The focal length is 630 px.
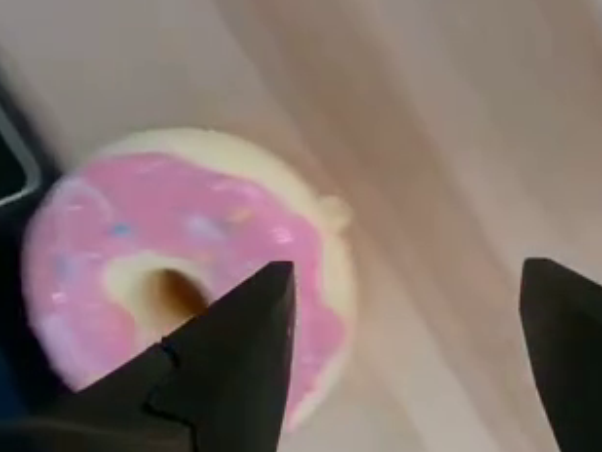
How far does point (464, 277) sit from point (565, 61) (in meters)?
0.055

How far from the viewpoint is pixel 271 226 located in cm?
12.2

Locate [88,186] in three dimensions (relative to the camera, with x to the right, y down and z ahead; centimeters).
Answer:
(-4.3, -0.8, 13.4)

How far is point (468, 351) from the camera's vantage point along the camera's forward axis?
0.520 ft

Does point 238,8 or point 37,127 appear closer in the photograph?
point 238,8

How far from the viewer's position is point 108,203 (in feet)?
0.433

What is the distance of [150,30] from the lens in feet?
0.518

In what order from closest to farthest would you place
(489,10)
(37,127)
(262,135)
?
(489,10)
(262,135)
(37,127)

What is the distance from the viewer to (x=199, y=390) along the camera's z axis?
67 millimetres

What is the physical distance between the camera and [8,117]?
6.85 inches

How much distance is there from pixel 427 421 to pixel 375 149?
75mm

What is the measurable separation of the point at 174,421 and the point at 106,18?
0.128 m

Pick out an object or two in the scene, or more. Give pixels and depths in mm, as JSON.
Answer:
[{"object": "pink-frosted donut", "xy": [180, 299], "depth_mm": 133}]

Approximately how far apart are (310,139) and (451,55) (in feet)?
0.128

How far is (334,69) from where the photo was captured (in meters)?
0.145

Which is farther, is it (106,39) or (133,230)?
(106,39)

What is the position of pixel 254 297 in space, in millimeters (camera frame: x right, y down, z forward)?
(-6, 10, 92)

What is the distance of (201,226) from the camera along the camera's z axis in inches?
4.97
